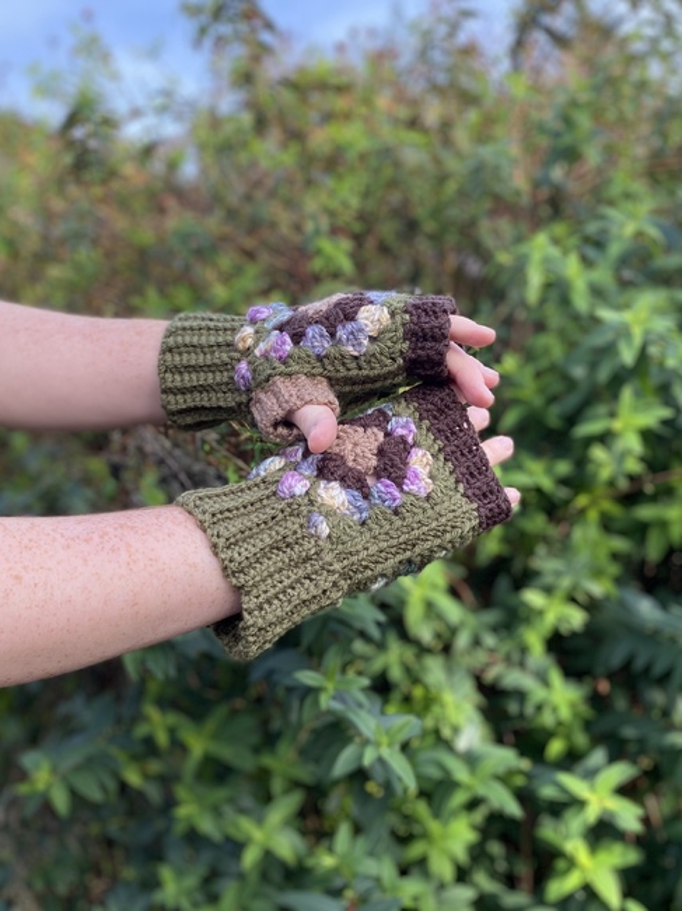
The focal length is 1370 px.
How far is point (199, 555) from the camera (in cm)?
72.8
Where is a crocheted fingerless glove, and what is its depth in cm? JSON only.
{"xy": [348, 515], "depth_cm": 75.0}
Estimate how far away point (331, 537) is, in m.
0.742
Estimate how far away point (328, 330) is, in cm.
78.7
